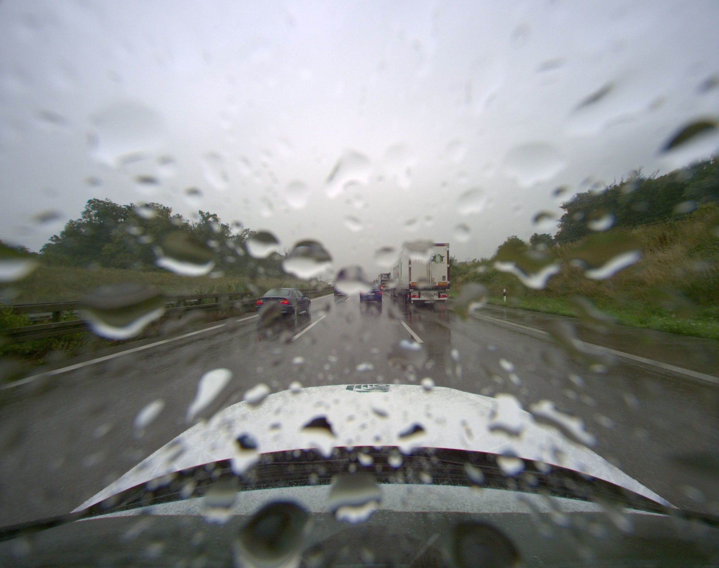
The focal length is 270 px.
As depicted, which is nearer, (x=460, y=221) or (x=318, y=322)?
(x=318, y=322)

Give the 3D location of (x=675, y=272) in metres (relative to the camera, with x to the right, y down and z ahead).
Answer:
(14.09, -0.46, 12.20)

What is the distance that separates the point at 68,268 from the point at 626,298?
57068 mm

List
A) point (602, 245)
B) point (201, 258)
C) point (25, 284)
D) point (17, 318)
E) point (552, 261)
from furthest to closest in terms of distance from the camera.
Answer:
point (201, 258), point (25, 284), point (552, 261), point (602, 245), point (17, 318)

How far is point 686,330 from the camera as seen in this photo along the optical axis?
763 centimetres

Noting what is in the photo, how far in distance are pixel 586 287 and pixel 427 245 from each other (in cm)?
920

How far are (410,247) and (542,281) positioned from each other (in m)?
11.1

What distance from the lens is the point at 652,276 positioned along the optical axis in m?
12.6

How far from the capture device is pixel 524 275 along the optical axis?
22.5 m

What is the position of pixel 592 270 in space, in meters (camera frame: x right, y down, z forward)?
(14.38, -0.73, 16.99)

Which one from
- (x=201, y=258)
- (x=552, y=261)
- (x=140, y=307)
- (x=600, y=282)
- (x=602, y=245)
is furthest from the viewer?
(x=201, y=258)

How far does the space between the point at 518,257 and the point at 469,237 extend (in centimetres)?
1914

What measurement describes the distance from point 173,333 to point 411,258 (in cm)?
1275

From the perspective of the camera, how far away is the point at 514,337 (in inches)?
290

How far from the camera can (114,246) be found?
66.2 meters

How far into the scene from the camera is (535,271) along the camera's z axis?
2352cm

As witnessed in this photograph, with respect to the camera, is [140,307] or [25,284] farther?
[25,284]

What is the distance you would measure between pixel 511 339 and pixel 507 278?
23.5m

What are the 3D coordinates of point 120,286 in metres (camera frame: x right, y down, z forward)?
(-33.13, 0.62, 36.55)

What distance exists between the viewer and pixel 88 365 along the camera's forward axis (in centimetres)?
537

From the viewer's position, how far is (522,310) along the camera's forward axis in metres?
15.6

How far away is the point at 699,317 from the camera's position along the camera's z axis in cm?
788

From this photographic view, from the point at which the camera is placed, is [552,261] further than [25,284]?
No
